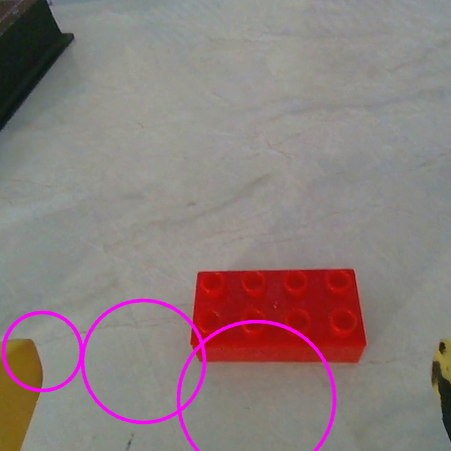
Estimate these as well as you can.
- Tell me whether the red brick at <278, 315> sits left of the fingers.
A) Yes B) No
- B) No
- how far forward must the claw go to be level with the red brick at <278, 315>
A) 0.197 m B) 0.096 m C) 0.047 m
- C) 0.047 m
